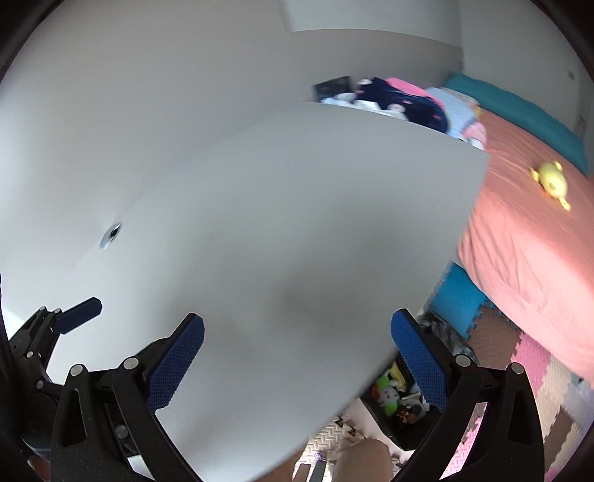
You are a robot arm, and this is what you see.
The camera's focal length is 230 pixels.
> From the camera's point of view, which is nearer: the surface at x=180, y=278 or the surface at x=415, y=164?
The surface at x=180, y=278 is closer.
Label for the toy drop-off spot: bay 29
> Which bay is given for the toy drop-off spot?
The toy drop-off spot is bay 29.
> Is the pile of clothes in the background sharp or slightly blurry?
The pile of clothes looks slightly blurry.
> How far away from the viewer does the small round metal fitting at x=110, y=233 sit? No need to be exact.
Roughly 0.34 m.
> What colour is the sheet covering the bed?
Pink or salmon
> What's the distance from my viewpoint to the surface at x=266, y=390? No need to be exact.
The camera is 0.15 m from the surface at x=266, y=390.
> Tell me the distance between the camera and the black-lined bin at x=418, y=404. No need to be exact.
The camera is 0.57 m from the black-lined bin at x=418, y=404.
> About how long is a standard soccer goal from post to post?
About 7.3 metres (24 feet)
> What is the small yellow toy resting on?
The bed
